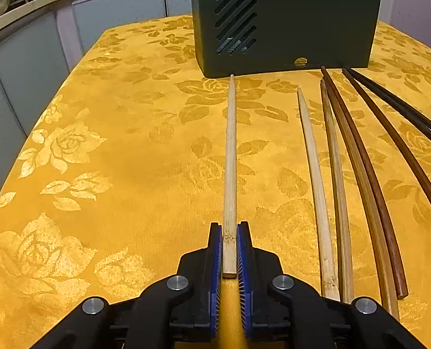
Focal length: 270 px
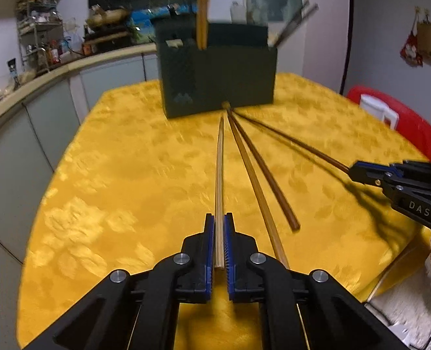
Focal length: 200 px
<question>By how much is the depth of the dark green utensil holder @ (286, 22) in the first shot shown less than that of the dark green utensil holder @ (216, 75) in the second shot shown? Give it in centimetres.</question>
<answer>7.4 centimeters.</answer>
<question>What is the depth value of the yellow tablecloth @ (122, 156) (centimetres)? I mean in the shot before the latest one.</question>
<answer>Approximately 18.3 centimeters.</answer>
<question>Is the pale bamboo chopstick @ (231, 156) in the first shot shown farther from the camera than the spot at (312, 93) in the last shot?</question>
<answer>No.</answer>
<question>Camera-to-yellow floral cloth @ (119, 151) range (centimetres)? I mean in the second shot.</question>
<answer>Approximately 25.6 centimeters.</answer>
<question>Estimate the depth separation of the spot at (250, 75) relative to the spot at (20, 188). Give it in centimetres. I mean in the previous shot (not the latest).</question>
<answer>Approximately 9.6 centimeters.</answer>
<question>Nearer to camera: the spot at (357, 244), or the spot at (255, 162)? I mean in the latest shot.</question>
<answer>The spot at (357, 244).</answer>
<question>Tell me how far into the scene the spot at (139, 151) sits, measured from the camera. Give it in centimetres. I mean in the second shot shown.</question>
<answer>Approximately 25.2 centimeters.</answer>
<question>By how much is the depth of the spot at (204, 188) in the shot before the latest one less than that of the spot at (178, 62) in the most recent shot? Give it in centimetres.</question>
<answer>10.6 centimeters.</answer>
